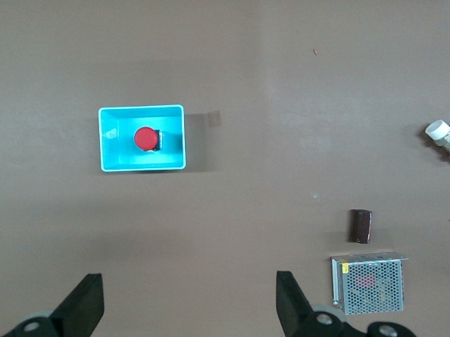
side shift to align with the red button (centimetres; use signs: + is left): 9.6
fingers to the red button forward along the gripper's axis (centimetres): 32.8
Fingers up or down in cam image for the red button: up
